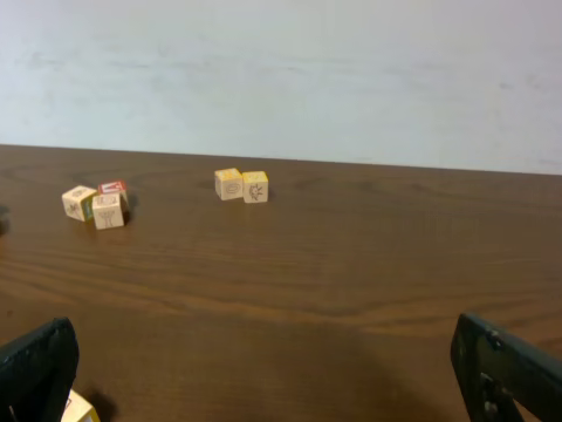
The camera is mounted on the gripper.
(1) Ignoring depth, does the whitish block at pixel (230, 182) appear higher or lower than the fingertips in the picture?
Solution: The whitish block at pixel (230, 182) is higher in the picture.
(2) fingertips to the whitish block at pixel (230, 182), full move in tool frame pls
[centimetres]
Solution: It's 3.5 cm to the left, 9.4 cm down and 37.1 cm forward.
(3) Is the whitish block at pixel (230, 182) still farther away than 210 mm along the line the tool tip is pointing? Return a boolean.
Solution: True
